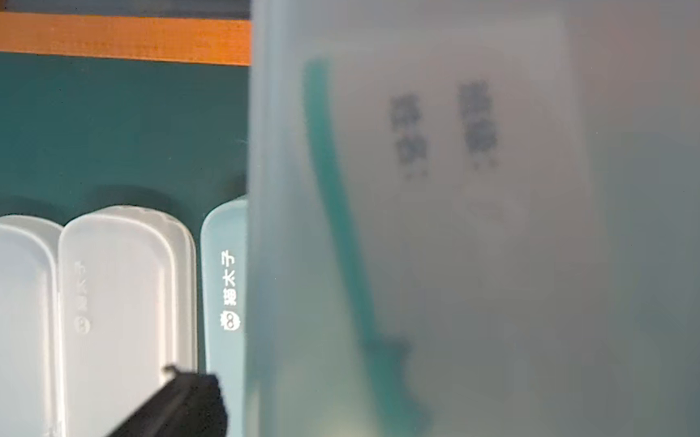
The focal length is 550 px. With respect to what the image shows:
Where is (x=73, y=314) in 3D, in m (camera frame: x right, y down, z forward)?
(-0.144, 0.043, 0.341)

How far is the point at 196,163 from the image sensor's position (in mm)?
308

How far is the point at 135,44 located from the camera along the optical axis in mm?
280

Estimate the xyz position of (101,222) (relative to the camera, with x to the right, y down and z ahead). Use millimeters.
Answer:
(-126, -2, 320)

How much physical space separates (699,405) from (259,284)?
61 millimetres

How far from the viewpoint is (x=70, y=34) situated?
0.966ft

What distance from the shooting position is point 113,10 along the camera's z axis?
288 mm

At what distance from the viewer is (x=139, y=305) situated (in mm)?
321

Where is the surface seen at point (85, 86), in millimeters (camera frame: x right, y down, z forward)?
(-142, -71, 325)

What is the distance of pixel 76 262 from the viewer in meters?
0.331

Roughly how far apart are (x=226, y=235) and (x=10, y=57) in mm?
170

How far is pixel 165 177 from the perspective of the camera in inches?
12.53

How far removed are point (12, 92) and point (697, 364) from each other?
1.233 ft

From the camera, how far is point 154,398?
0.100 m

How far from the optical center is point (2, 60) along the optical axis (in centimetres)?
34.5
